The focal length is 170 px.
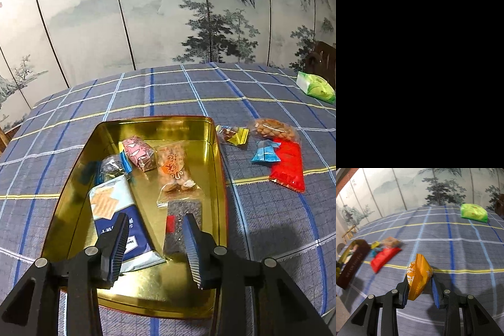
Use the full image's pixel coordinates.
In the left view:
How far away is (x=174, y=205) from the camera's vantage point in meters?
0.177

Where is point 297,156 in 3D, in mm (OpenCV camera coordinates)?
(206, -19, 218)

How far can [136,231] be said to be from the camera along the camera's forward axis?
170 millimetres

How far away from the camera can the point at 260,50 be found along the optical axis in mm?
889

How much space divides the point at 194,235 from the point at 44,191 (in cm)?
26.8

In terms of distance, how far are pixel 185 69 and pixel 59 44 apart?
2.998ft

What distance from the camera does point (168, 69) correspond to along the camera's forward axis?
1.677ft

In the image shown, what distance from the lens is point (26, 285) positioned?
0.040 m

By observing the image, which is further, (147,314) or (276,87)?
(276,87)

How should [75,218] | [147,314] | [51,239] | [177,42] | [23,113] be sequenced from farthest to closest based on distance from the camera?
[23,113]
[177,42]
[75,218]
[51,239]
[147,314]

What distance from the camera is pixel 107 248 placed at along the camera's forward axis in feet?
0.244

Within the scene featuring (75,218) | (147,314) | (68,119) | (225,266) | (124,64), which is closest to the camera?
(225,266)

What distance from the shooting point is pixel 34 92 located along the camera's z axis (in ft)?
3.194

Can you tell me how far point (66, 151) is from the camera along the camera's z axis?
0.967 ft

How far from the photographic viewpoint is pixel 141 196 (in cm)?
21.8

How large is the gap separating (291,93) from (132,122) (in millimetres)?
465

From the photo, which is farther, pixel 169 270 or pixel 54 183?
pixel 54 183

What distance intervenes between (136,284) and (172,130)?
21.1 cm

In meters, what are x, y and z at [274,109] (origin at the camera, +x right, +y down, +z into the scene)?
(0.242, -0.133, 0.324)

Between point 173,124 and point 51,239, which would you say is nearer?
point 51,239

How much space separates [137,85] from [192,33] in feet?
2.357

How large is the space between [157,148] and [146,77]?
0.346 m

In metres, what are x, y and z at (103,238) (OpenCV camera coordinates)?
(-0.034, 0.037, 0.082)
